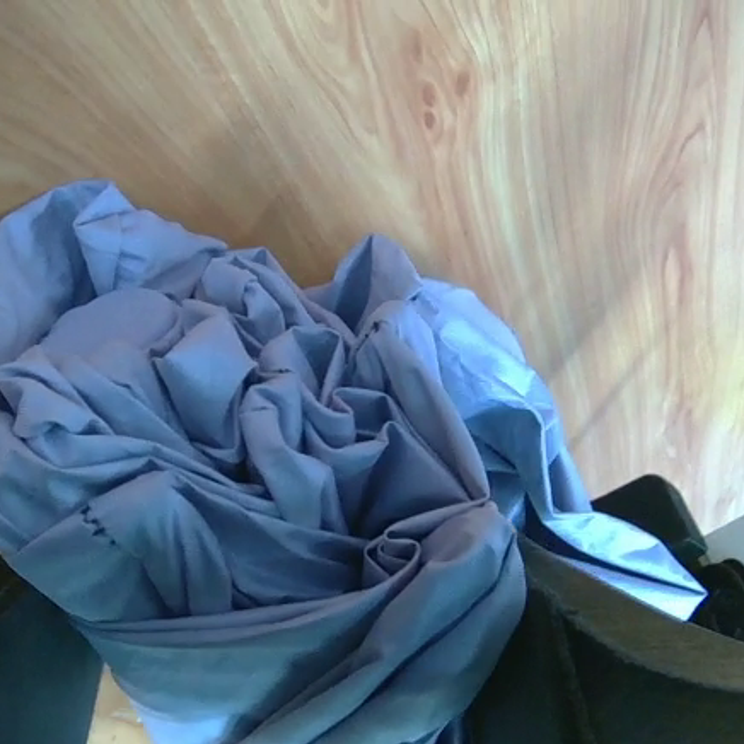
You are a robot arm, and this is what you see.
Looking at this frame, how far are the fingertips from the fabric at pixel 248,456? Say it as you would aloud.
Answer:
six centimetres
